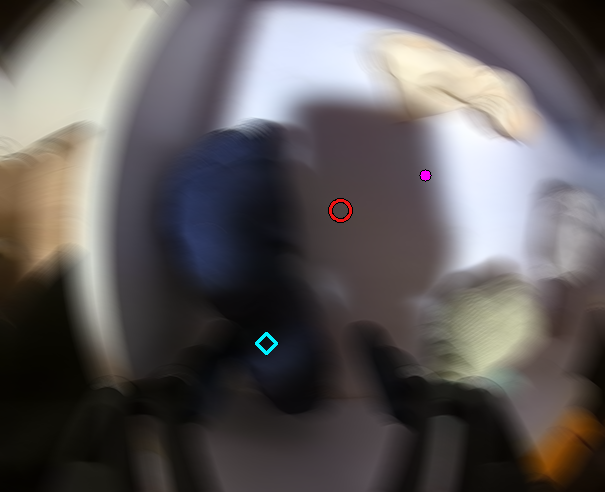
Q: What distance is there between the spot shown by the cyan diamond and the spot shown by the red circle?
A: The vector from the spot shown by the cyan diamond to the spot shown by the red circle has a length of 0.08 meters.
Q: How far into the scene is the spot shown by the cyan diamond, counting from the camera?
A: From the lens, the spot shown by the cyan diamond is about 0.09 meters away.
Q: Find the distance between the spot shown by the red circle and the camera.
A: The spot shown by the red circle sits 0.13 meters from the camera.
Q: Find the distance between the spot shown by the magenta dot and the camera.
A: The distance between the lens and the spot shown by the magenta dot is 0.12 meters.
